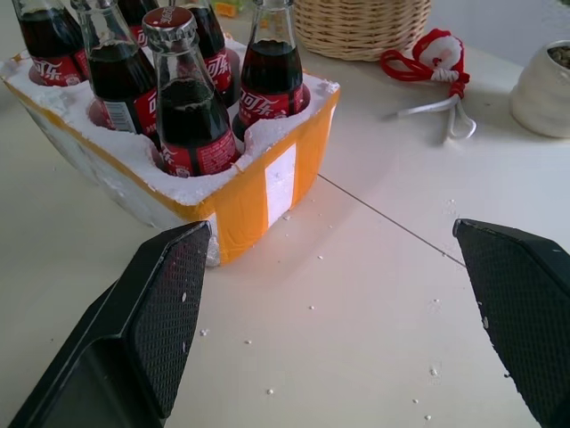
When you look at this picture and think about how far things are from the camera, which would you say is nearer, the wicker basket seen at <361, 22> or point <155, 218>? Tell me briefly.
=> Going with point <155, 218>.
Distance between the wicker basket seen at <361, 22> and point <145, 201> please
Tell me briefly.
=> Somewhere around 378 millimetres.
Guess how far point <203, 205> is from the lens. Tell me briefly.
=> Point <203, 205> sits about 213 millimetres away.
how far away is point <268, 48> from point <203, 205>
Tell me briefly.
=> Just about 121 millimetres.
What's the camera's distance to point <123, 312>? Tell me briefly.
=> Approximately 60 millimetres.
